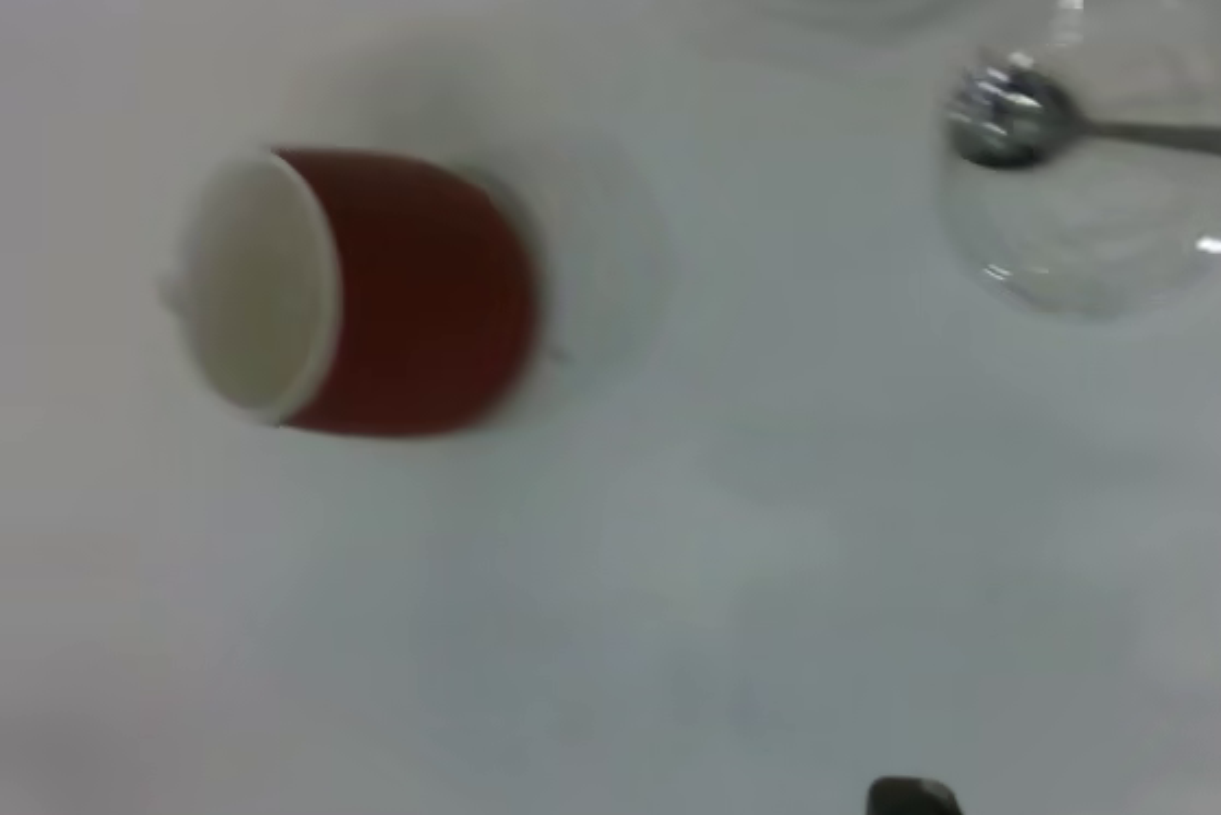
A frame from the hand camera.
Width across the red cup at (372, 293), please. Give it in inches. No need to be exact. Approximately 5 in
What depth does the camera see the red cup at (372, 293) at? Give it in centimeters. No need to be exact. Approximately 39 cm
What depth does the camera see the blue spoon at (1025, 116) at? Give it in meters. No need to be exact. Approximately 0.36 m
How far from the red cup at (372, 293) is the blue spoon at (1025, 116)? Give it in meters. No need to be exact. Approximately 0.19 m
